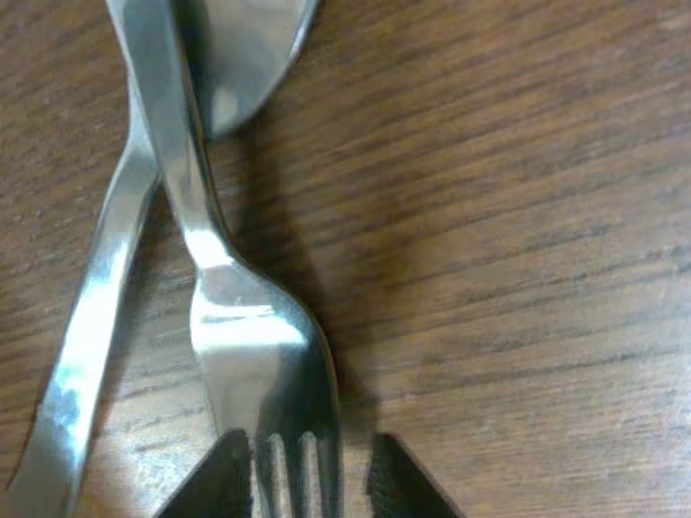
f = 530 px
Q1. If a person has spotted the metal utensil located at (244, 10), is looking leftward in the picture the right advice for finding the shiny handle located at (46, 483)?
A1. yes

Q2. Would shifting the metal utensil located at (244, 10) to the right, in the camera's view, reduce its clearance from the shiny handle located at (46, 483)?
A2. no

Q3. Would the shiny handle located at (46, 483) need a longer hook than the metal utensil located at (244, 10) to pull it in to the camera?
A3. yes

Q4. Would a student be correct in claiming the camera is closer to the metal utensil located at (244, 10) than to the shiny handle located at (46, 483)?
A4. yes

